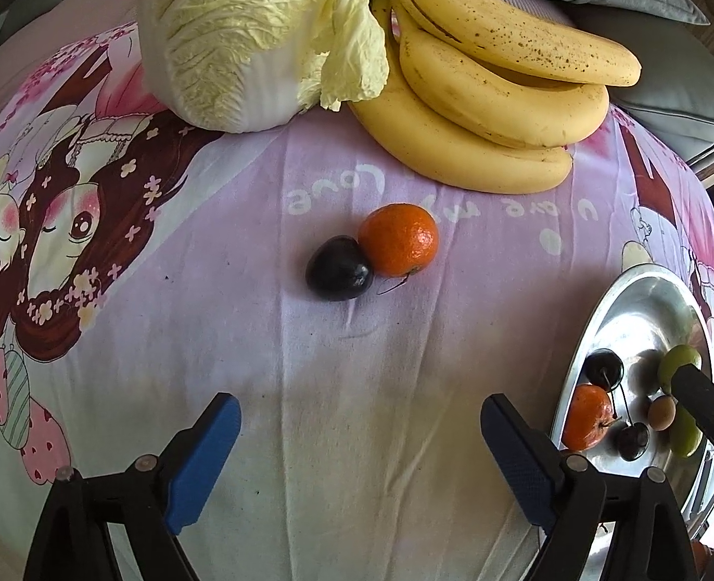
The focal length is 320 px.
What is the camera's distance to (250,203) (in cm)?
16.0

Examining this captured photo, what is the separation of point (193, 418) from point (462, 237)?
170 millimetres

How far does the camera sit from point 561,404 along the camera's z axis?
120mm

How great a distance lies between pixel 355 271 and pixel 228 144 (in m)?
0.117

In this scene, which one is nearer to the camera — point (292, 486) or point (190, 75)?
point (190, 75)

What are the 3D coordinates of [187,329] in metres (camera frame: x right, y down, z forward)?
(-0.085, 0.018, 0.142)

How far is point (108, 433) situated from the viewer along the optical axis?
12.4 cm

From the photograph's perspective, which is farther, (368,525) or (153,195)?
(153,195)

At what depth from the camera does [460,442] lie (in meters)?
0.142

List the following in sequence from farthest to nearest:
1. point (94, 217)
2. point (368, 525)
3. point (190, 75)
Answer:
point (94, 217) → point (368, 525) → point (190, 75)

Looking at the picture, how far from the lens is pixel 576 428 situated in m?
0.126

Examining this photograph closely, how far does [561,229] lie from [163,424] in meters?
0.261

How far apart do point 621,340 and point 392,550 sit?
20.0cm

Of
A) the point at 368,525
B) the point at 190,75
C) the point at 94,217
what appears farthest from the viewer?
the point at 94,217

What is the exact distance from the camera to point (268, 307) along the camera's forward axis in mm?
148

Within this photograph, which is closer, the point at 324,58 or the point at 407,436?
the point at 324,58

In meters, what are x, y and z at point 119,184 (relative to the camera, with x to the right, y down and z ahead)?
(-0.152, -0.071, 0.156)

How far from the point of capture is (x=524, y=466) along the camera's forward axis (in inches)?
2.85

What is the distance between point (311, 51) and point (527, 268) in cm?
15.8

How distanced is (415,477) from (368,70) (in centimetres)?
17.7

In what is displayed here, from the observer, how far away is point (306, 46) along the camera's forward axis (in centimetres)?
10.0

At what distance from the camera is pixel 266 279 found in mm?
151

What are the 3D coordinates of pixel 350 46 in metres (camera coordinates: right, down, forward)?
(-0.002, -0.085, 0.087)
